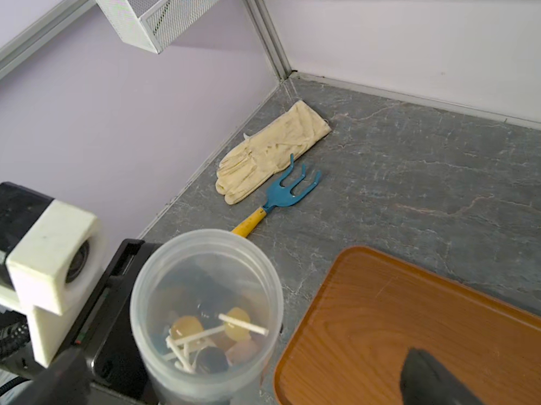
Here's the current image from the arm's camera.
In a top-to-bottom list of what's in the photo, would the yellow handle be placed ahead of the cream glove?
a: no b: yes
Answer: a
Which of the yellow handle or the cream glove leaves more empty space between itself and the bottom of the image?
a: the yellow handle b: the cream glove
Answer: b
